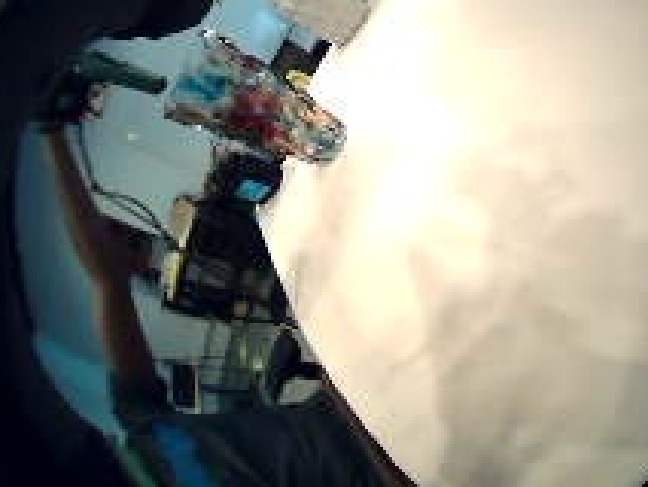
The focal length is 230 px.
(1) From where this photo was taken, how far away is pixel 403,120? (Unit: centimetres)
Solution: 20.4 centimetres
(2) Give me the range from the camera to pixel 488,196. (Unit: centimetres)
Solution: 13.1 centimetres
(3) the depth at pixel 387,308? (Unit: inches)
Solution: 7.8 inches
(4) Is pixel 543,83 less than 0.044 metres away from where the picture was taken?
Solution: no
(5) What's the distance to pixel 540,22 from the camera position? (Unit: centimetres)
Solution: 7.4 centimetres
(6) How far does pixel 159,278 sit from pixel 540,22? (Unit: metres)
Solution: 3.072 metres
